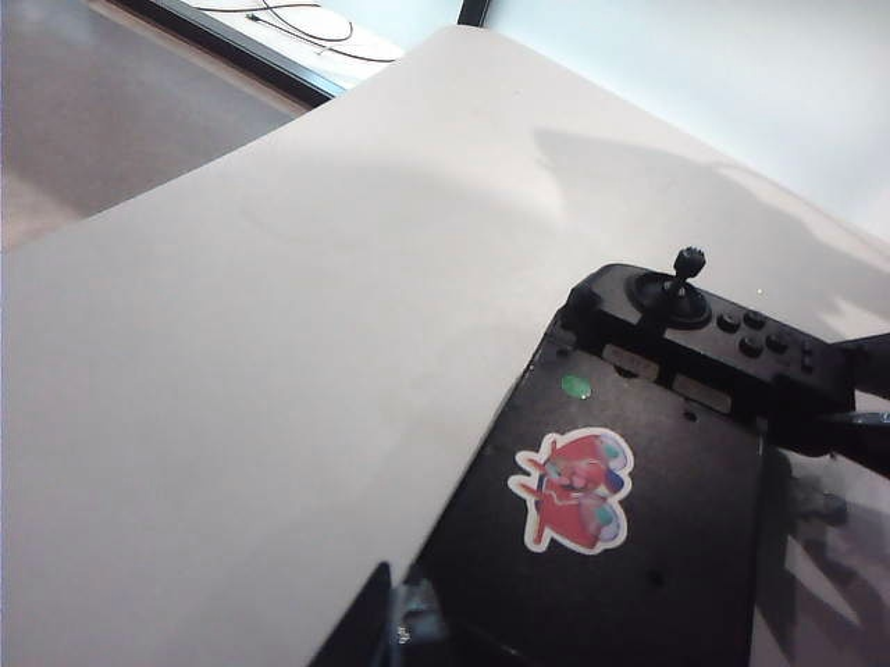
**Question:** In the direction the gripper is pointing, how far off is the red sticker? Tell me briefly.
**Answer:** 7.1 centimetres more.

**Question:** How far are the gripper fingertips from the remote control? Tell me briefly.
**Answer:** 8.9 centimetres from the fingertips.

**Question:** Which way to the red sticker from the tool tip, left or right? Tell me briefly.
**Answer:** Confirmed: right.

